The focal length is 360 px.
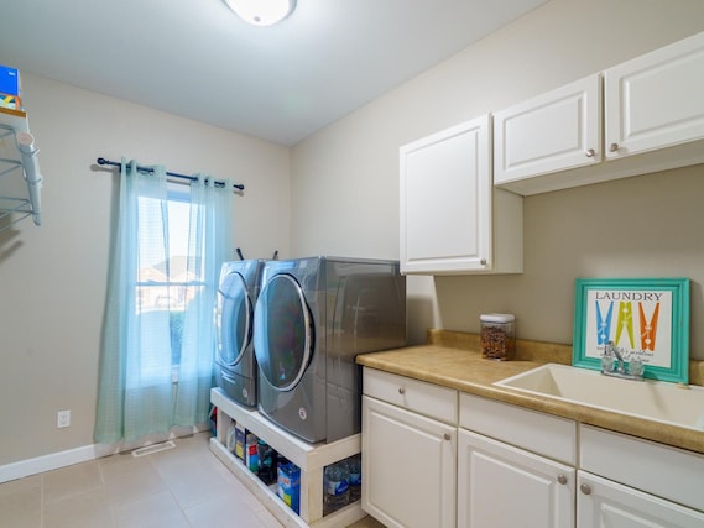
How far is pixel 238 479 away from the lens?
231 cm

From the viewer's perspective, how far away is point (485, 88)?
1.96 meters

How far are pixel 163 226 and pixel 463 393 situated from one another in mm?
2482

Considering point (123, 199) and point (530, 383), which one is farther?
point (123, 199)

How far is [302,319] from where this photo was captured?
5.96 ft

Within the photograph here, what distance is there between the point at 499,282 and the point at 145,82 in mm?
2654

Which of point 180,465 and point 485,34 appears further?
point 180,465

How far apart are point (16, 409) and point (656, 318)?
353 cm

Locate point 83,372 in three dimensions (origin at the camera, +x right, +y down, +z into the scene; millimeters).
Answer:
(-1859, 757, 2582)

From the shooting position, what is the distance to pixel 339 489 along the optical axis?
6.09ft

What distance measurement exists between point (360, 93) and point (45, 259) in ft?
7.95

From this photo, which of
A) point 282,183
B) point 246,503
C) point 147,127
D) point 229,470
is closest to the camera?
point 246,503

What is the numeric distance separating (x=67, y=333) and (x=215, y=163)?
5.54ft

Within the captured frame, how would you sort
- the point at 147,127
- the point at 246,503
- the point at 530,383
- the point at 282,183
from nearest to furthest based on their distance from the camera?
the point at 530,383, the point at 246,503, the point at 147,127, the point at 282,183

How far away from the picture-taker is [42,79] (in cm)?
248

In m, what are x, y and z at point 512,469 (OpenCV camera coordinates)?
(0.54, 0.69, 1.19)

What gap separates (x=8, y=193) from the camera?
75.3 inches

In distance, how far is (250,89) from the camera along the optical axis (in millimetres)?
2594

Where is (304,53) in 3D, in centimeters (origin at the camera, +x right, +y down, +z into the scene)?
(-28, -126, 217)

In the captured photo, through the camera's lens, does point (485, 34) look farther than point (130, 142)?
No

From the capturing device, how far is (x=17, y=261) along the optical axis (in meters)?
2.39

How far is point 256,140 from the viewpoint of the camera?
3.47 meters

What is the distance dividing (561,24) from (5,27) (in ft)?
9.43
